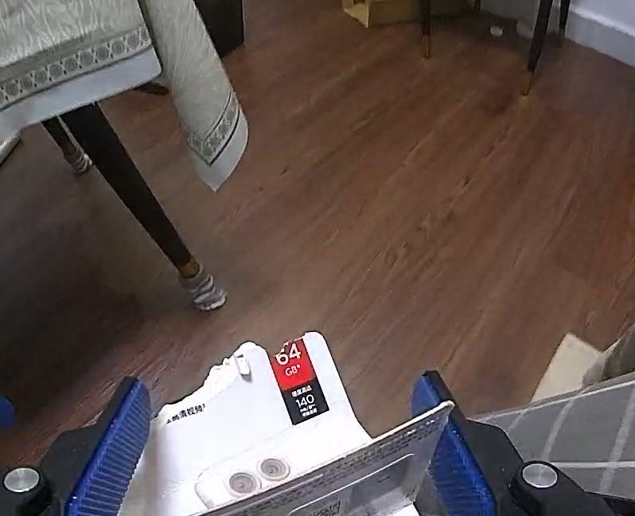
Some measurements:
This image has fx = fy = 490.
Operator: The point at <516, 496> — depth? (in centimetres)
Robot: 7.2
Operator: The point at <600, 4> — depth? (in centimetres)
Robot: 117.5
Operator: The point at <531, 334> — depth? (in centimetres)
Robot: 69.2
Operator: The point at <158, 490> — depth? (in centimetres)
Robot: 11.4
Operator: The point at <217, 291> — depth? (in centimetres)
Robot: 75.5
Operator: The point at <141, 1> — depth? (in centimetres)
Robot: 35.4
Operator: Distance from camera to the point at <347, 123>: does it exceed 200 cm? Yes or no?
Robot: No.
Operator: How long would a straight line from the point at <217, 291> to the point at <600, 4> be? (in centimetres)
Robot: 139.4
